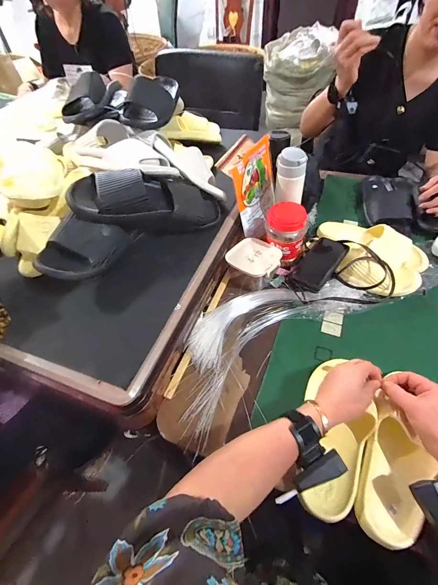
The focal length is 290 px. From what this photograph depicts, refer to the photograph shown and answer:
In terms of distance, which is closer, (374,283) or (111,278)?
(111,278)

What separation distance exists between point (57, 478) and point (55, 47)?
164.7cm

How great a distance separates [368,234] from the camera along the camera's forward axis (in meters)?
0.74

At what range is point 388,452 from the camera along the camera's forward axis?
0.46 meters

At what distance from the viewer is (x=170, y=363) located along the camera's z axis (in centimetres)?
53.7

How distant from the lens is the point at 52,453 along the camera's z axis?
83.0 centimetres

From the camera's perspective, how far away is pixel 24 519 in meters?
0.75

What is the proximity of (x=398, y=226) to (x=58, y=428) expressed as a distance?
1118 millimetres

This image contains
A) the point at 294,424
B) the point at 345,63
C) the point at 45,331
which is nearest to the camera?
the point at 294,424

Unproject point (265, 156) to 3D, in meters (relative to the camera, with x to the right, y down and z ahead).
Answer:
(0.114, -0.333, 0.710)

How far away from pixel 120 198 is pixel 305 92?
7.153ft

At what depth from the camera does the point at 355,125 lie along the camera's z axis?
1.03 meters

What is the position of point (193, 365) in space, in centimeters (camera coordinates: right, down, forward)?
(-5.0, 14.2, 56.0)

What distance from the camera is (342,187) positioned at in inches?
36.34

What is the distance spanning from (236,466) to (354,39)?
891 millimetres

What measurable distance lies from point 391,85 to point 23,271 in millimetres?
1186

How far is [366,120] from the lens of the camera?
1.01m

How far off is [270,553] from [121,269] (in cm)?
55.3

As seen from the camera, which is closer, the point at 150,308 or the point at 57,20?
the point at 150,308

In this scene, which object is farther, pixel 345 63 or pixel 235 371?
pixel 345 63

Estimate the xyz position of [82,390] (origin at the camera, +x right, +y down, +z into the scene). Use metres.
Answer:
(-0.208, 0.150, 0.442)

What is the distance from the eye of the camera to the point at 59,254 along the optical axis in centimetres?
51.0

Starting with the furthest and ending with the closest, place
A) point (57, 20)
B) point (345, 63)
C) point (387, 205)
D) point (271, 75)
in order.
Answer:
point (271, 75) → point (57, 20) → point (387, 205) → point (345, 63)
